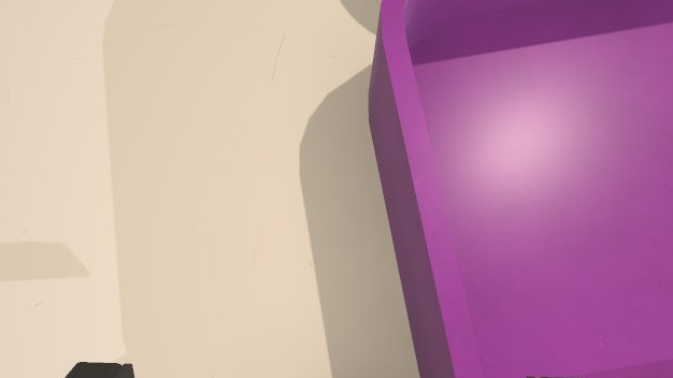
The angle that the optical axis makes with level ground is 73°.
